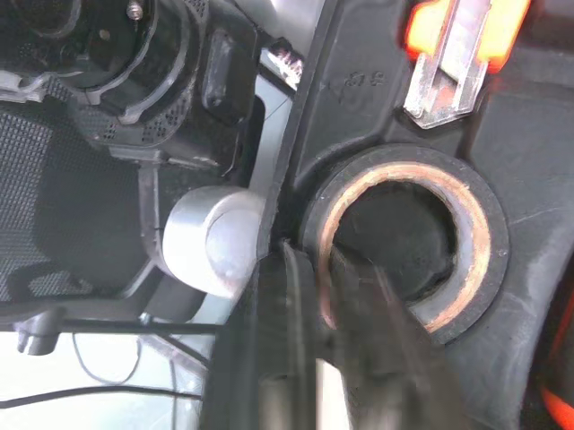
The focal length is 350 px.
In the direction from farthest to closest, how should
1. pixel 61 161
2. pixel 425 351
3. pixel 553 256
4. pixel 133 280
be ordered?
pixel 133 280
pixel 61 161
pixel 553 256
pixel 425 351

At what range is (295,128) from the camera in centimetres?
10.3

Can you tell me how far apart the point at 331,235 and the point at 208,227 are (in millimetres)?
177

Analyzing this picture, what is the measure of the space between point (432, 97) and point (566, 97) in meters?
0.033

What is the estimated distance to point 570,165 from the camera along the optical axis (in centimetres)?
8.8

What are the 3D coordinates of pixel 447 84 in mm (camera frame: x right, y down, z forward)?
(45, -36, 97)

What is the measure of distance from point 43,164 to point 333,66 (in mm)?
488

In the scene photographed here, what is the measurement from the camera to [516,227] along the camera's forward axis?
0.296 feet

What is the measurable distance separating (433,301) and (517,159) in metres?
0.044

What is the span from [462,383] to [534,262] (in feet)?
0.125

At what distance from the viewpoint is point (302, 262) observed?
8.2cm

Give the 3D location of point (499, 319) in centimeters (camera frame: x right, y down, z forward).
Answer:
(5.7, 2.9, 9.3)

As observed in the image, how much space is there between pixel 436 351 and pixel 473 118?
0.220 feet

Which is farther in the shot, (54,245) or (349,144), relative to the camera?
(54,245)

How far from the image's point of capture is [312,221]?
93mm

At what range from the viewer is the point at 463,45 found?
0.095m

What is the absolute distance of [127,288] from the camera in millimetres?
600

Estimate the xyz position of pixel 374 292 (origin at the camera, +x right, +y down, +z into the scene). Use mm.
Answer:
(18, 16, 72)

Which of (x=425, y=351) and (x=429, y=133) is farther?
(x=429, y=133)

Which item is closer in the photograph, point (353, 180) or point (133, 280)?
point (353, 180)

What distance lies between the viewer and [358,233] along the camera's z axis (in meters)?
0.105

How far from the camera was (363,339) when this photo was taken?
64mm

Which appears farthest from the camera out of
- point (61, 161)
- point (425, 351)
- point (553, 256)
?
point (61, 161)
